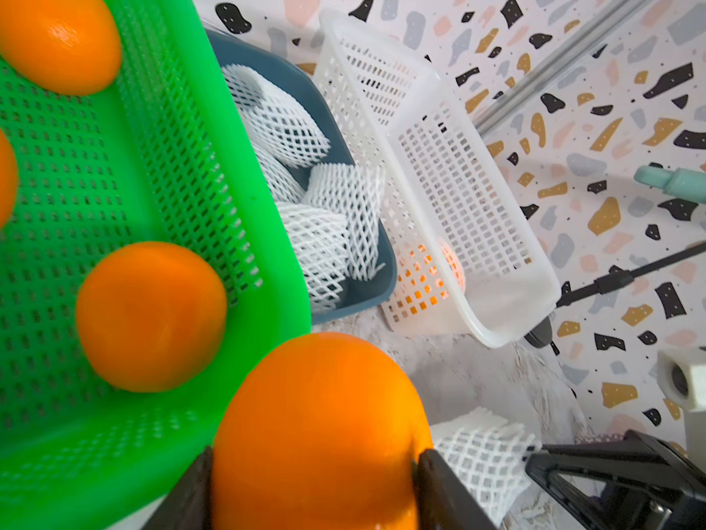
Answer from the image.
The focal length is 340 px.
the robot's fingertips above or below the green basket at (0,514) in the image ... above
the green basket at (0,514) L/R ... left
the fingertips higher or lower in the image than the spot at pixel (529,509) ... higher
